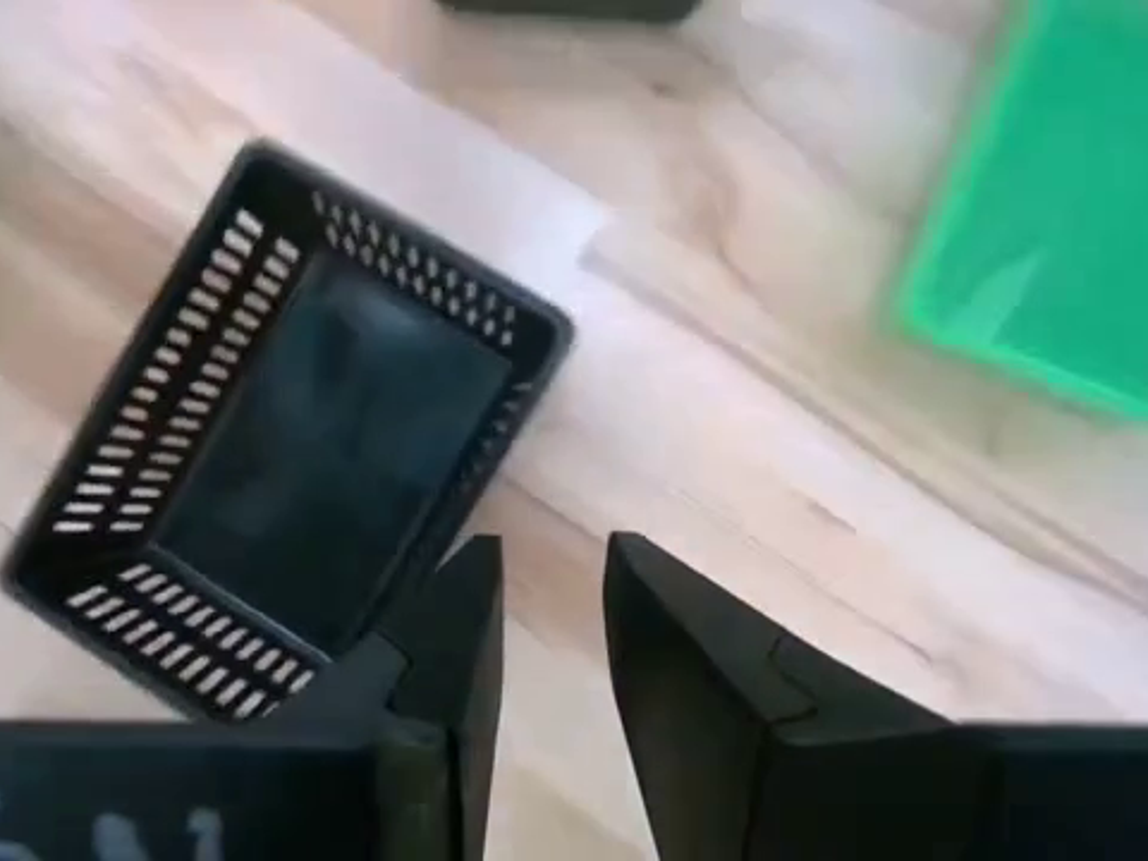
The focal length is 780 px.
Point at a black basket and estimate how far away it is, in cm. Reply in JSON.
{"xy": [333, 371], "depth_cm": 27.8}
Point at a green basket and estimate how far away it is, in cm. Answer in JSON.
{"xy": [1072, 276], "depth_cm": 25.5}
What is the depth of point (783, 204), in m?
0.27
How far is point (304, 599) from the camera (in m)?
0.28
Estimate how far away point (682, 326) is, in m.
0.27
